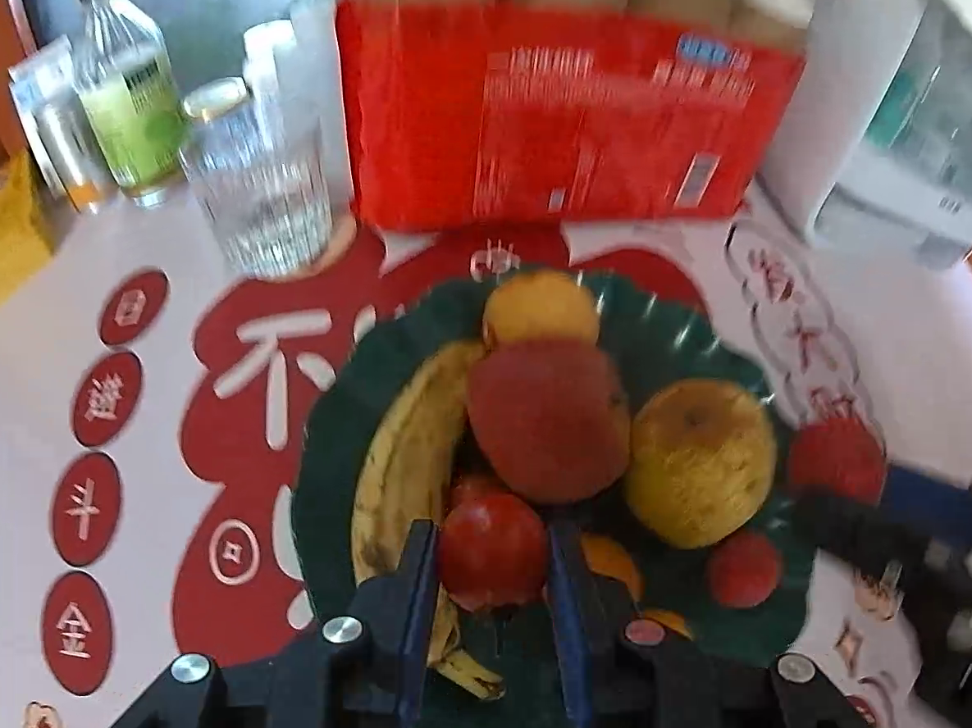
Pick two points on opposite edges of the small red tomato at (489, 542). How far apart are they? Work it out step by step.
Physical size ~ 2.6 cm
Endpoints: (483, 494), (499, 607)
Size in pixels = sqrt((499 - 483)**2 + (607 - 494)**2) = 114 px
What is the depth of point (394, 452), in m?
0.186
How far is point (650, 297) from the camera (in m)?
0.249
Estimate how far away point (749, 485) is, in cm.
17.1
